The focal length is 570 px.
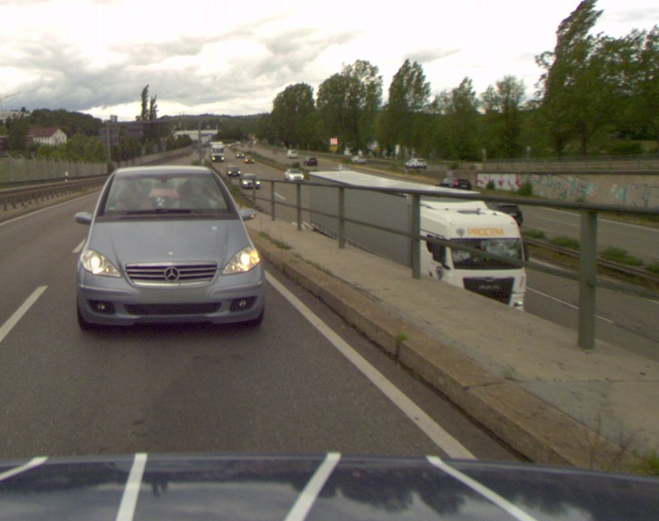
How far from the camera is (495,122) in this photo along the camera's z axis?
291ft

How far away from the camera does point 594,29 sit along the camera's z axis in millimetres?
76838

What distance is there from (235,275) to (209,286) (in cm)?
32

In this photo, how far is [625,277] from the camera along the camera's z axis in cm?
2929

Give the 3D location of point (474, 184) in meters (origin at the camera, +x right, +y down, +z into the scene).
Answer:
(12.34, -7.45, 60.59)

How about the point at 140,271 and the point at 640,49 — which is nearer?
the point at 140,271

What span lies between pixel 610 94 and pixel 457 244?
133 ft

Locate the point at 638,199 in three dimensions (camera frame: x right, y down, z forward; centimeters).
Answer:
(2040, -490, 4978)

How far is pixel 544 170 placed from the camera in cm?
5892

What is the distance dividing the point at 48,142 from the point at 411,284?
122 ft

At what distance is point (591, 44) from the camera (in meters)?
65.7

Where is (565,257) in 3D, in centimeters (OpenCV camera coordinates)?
(1025, -47, 3244)

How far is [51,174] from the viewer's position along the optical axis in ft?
98.0

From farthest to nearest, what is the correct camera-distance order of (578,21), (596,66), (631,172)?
(578,21), (596,66), (631,172)

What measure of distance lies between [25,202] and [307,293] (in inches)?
713

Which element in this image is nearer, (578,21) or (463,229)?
(463,229)

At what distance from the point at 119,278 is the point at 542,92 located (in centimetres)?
7071

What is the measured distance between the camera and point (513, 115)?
88937mm

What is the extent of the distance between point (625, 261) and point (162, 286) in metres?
27.7

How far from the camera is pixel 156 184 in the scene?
6.17m

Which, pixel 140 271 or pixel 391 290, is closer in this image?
pixel 140 271

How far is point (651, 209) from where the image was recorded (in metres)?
48.9

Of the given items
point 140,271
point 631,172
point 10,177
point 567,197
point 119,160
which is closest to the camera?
point 140,271
